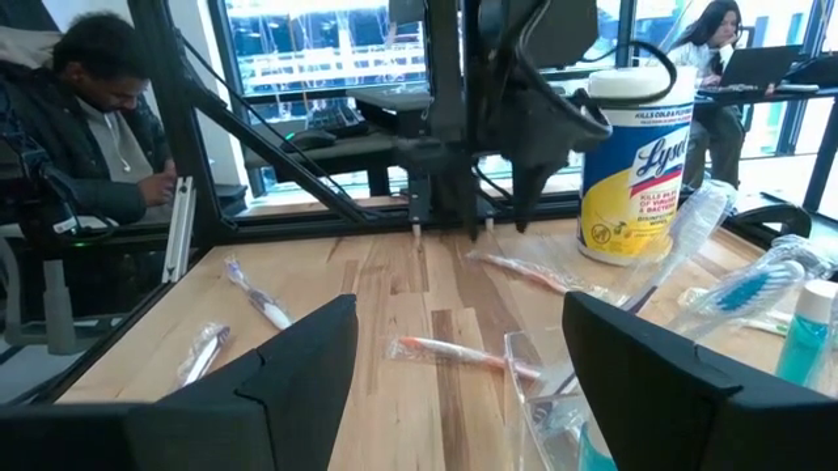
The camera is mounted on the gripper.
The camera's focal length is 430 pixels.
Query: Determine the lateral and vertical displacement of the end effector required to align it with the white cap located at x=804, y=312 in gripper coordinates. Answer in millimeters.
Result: 234 millimeters right, 87 millimeters down
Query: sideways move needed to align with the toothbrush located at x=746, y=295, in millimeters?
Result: 113 millimeters right
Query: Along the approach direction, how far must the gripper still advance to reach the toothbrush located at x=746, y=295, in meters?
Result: 0.049 meters
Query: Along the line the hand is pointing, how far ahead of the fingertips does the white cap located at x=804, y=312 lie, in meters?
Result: 0.143 meters
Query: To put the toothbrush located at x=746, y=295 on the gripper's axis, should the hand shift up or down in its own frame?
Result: down
